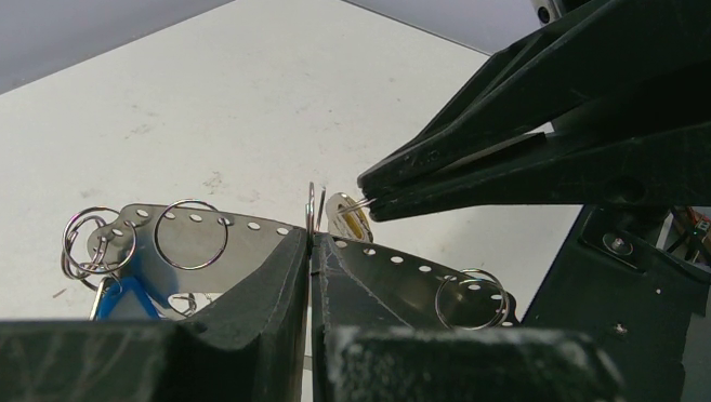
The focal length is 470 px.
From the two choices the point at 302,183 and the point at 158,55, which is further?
the point at 158,55

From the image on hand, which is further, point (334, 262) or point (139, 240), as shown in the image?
point (139, 240)

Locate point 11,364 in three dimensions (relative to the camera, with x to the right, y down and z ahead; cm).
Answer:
(-2.4, 1.1, 3.1)

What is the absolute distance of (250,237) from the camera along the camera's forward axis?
149mm

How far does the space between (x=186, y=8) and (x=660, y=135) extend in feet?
2.95

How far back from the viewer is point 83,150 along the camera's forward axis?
54.7 cm

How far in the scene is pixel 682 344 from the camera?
1.458 feet

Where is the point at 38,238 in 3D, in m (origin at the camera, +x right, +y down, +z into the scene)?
(-0.321, 0.038, 0.453)

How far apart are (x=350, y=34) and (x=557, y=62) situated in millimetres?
750

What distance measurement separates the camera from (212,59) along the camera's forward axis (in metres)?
0.72

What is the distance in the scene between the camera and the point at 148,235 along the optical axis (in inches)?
5.88

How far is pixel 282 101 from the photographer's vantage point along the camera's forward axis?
25.83 inches

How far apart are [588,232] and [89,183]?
1.834 ft

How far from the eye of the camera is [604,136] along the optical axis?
4.80 inches

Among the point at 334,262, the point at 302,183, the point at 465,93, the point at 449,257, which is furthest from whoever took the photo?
the point at 302,183

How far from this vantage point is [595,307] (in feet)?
1.52

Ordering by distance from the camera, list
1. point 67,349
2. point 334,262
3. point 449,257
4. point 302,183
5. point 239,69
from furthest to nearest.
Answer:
1. point 239,69
2. point 302,183
3. point 449,257
4. point 334,262
5. point 67,349

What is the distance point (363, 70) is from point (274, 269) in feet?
2.19

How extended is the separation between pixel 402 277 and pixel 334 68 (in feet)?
2.04

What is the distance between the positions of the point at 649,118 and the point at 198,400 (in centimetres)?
11.6

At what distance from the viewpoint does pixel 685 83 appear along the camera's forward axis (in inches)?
4.16

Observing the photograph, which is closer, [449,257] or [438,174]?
[438,174]

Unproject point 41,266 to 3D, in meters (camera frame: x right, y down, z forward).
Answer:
(-0.301, 0.063, 0.431)
